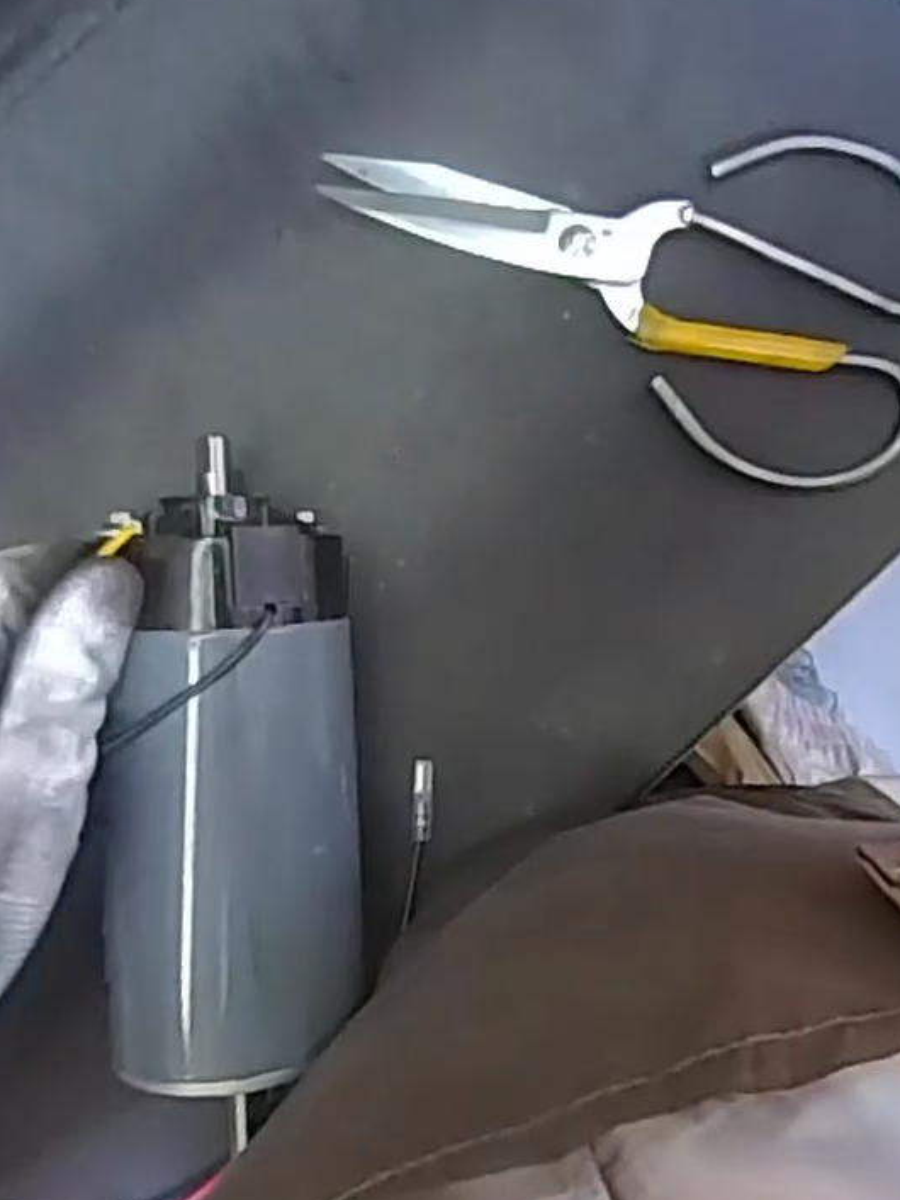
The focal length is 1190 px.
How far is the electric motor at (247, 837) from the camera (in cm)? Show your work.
Edge pixels: (225, 437), (225, 1099)
Real size ≈ 20.1 cm
Size in pixels = 1099 − 437 = 662 px
Depth = focal length × real size ÷ size in pixels = 1190 × 20.1 ÷ 662 = 36.1 cm
